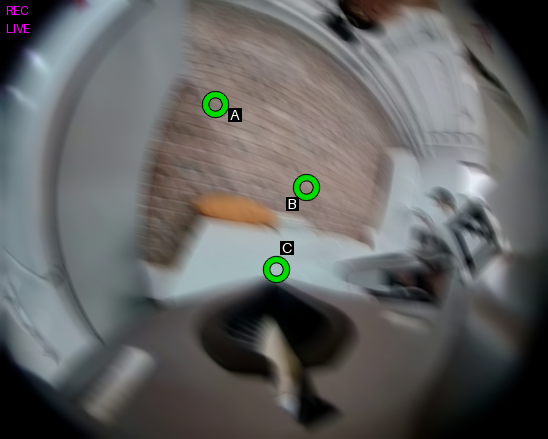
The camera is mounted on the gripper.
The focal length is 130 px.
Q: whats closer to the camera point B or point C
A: Point C.
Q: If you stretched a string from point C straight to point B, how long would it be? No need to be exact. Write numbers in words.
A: Seventy-three centimetres.
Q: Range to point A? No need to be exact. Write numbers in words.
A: Fifty-four centimetres.
